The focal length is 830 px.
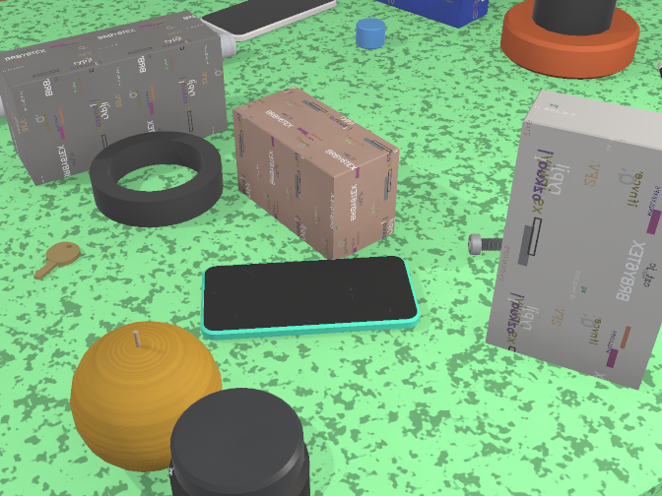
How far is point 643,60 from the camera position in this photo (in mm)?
867

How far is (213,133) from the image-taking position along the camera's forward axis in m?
0.75

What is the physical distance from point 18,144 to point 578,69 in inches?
20.79

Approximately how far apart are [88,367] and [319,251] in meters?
0.23

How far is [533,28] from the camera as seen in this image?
84.6 cm

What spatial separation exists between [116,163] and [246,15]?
33.4 centimetres

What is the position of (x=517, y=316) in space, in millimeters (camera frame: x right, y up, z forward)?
(115, -42, 517)

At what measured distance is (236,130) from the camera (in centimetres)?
63.9

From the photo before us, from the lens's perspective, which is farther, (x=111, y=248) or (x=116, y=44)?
(x=116, y=44)

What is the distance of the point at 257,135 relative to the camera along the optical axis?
0.62 metres

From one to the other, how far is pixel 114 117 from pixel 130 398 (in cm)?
33.7

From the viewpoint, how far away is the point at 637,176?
0.43 metres

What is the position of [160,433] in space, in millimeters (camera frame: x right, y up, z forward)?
(-86, -94, 419)

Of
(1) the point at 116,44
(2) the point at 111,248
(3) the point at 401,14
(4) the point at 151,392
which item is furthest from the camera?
(3) the point at 401,14

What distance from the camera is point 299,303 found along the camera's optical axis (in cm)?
55.8

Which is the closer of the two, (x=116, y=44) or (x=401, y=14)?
(x=116, y=44)

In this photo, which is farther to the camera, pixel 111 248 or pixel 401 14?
pixel 401 14

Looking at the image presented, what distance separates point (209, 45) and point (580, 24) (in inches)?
14.64

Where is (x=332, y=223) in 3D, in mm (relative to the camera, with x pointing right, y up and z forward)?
(1, 17, 582)

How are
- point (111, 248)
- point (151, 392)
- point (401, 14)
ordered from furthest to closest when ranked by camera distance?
point (401, 14) → point (111, 248) → point (151, 392)

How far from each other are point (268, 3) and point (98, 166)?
0.39 m

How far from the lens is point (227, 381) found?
1.686ft

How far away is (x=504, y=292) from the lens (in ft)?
1.68
